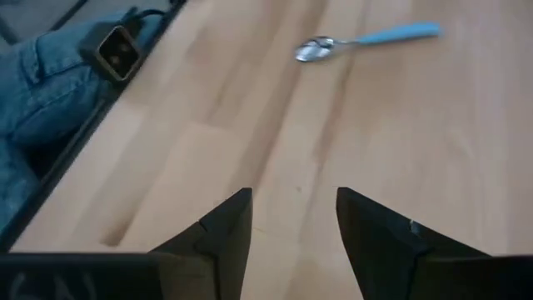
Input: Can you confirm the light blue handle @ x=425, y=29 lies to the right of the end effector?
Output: Yes
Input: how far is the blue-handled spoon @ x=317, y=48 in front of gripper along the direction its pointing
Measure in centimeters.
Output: Close to 21.7 cm.
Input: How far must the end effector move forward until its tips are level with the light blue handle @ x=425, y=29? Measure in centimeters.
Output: Still 21.6 cm.
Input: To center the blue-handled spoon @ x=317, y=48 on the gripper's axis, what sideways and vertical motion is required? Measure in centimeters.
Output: To line the gripper up with the blue-handled spoon @ x=317, y=48 in its own frame, it should move 4.2 cm right and 5.7 cm up.
